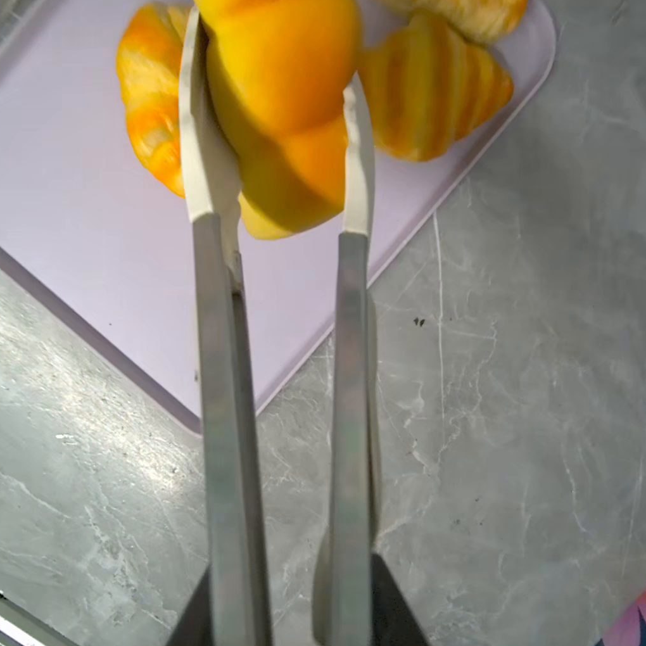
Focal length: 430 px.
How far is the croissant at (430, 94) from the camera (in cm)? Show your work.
Physical size ~ 7.6 cm
Endpoints: (387, 39), (464, 136)
Size in the image = sqrt((464 - 387)**2 + (136 - 39)**2) = 124 px
Distance = focal length * physical size / size in the image = 430 * 7.6 / 124 = 26.4 cm
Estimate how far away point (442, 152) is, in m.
0.292
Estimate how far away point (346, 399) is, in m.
0.083
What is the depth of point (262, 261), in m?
0.313
